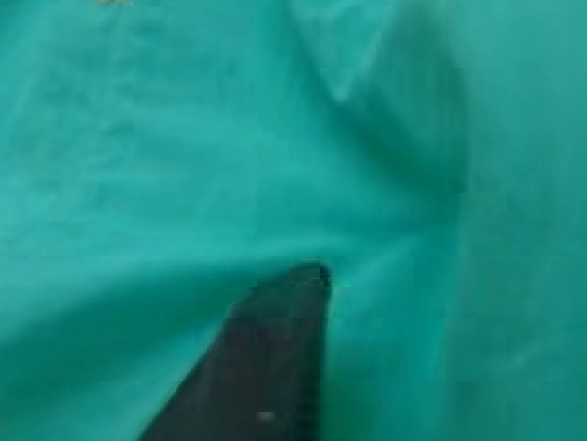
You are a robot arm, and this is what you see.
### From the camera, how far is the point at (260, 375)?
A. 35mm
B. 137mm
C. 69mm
C. 69mm

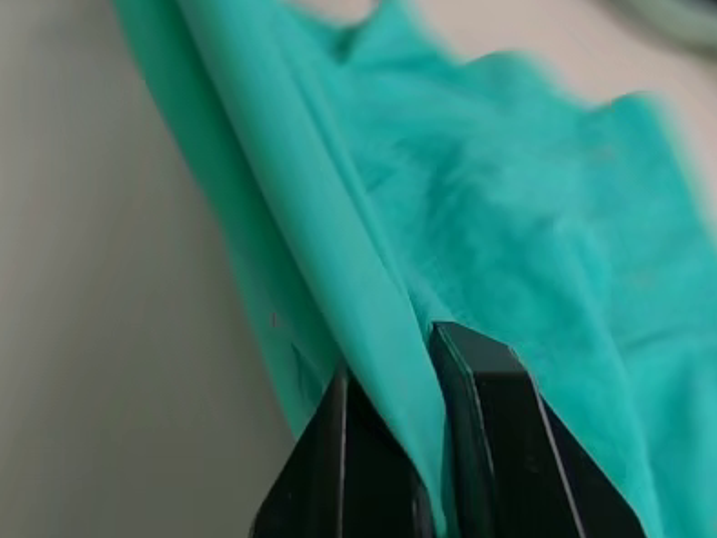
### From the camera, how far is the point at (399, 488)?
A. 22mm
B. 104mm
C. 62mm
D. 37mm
C. 62mm

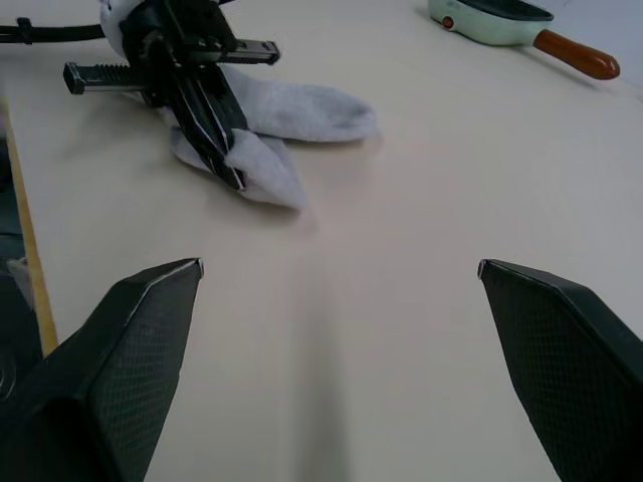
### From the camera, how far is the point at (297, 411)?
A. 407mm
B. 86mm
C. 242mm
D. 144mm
D. 144mm

